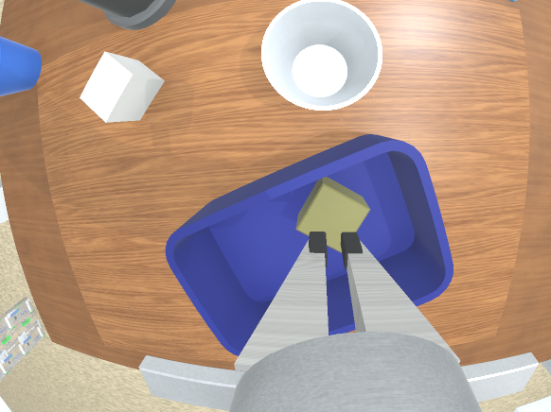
Measured at the fingertips, my distance to the cup at <322, 54> is 0.176 m.
In image space, the end effector points at the cup at <18, 67> after moving up.
The alignment correction needed for the bin at <269, 241> in the gripper's frame is 0.057 m left and 0.055 m down.
Lining the jaws up with the block at <120, 89> requires a translation of 0.174 m left and 0.101 m up.
From the hand camera's perspective, the point at <285, 272> is offset from the gripper centerline by 0.091 m down.
